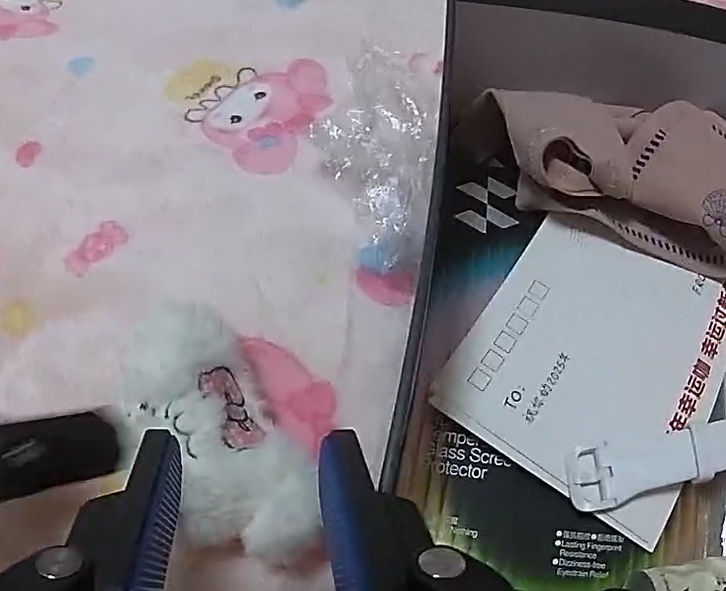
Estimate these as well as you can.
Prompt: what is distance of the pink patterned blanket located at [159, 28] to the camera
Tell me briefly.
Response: The z-distance from the camera to the pink patterned blanket located at [159, 28] is 351 millimetres.

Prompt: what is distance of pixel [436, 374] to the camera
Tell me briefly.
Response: The z-distance from the camera to pixel [436, 374] is 195 millimetres.

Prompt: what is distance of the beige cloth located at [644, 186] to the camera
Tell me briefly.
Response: The z-distance from the camera to the beige cloth located at [644, 186] is 209 millimetres.

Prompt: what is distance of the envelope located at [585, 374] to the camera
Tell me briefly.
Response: The z-distance from the camera to the envelope located at [585, 374] is 191 millimetres.

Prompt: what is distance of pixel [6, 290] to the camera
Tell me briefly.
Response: The z-distance from the camera to pixel [6, 290] is 256 millimetres.

